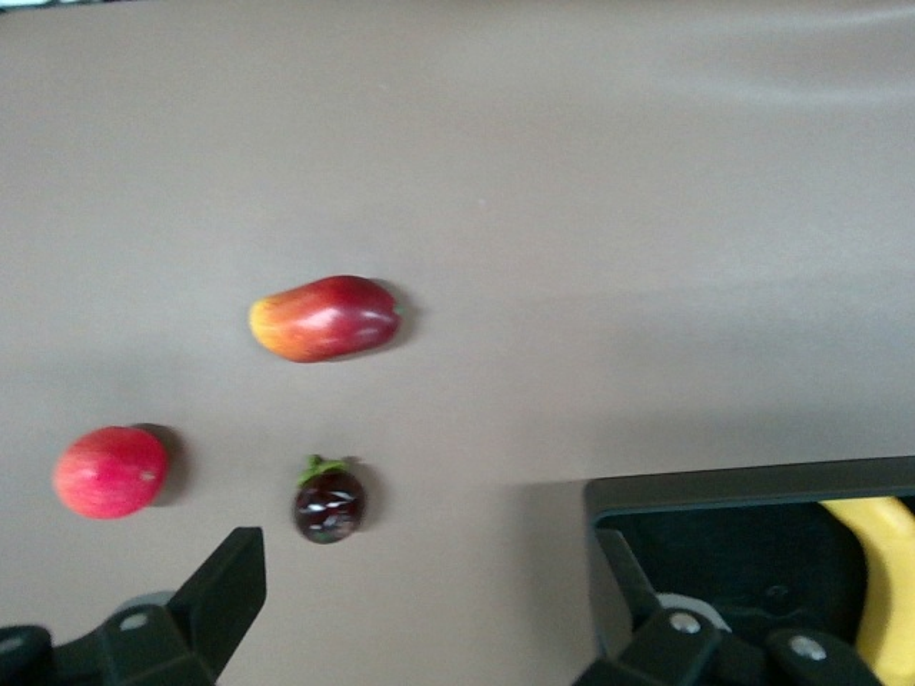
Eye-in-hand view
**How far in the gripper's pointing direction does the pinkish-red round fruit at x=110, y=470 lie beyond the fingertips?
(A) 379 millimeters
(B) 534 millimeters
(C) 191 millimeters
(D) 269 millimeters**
(D) 269 millimeters

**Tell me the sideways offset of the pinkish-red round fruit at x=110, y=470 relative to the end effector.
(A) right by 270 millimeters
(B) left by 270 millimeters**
(B) left by 270 millimeters

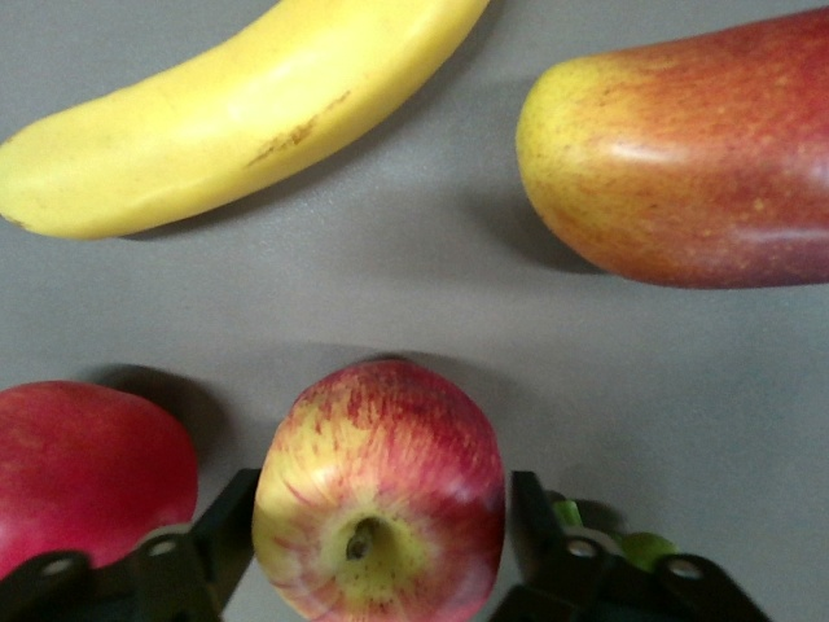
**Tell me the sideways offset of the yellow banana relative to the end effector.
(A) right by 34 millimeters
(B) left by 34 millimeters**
(B) left by 34 millimeters

